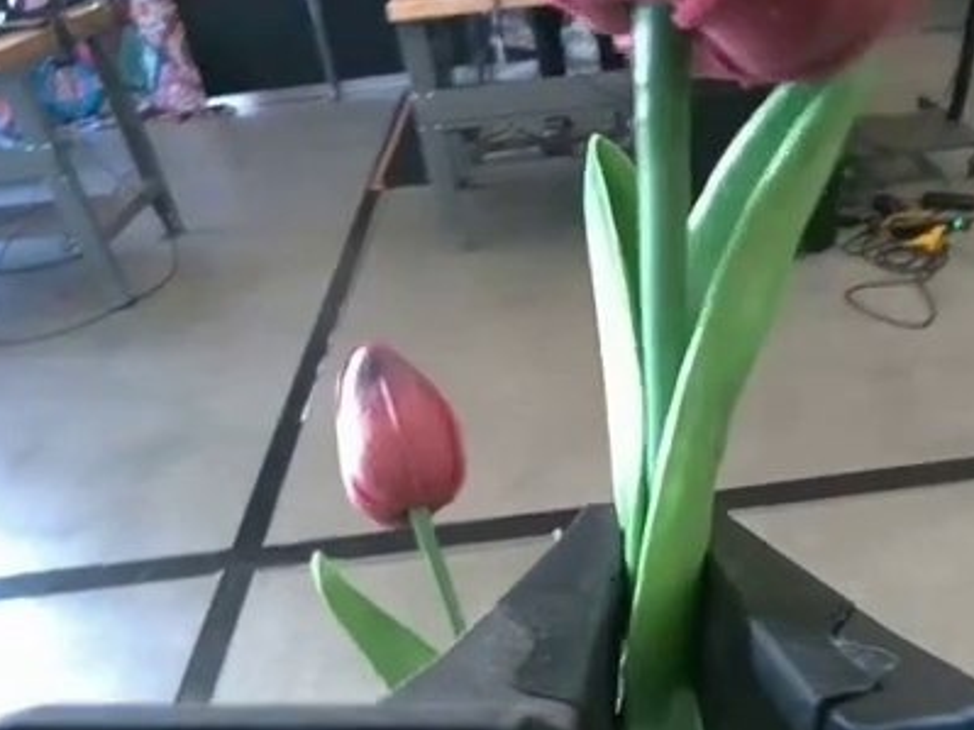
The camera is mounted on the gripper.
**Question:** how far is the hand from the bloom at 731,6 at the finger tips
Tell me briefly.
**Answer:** The Euclidean distance from the gripper fingertips to the bloom at 731,6 is 0.067 meters.

